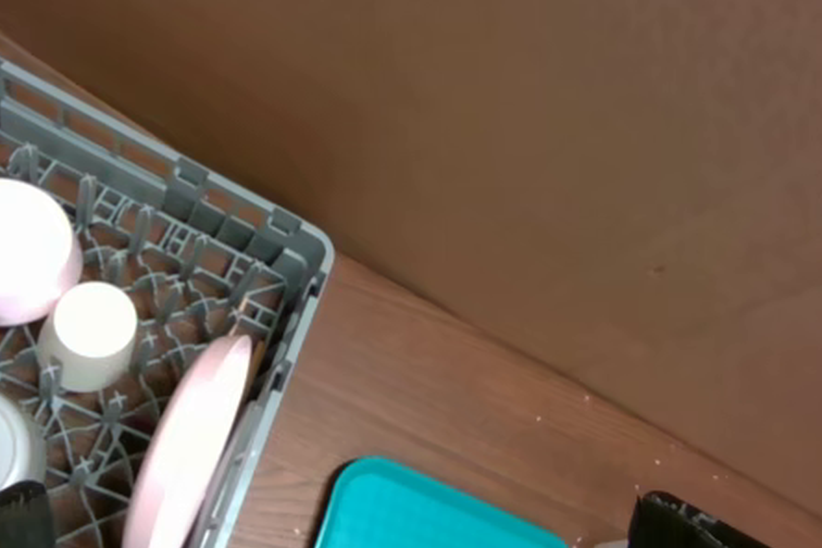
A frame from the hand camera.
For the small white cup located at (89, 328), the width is 62 mm.
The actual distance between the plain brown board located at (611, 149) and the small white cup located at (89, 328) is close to 405 mm.
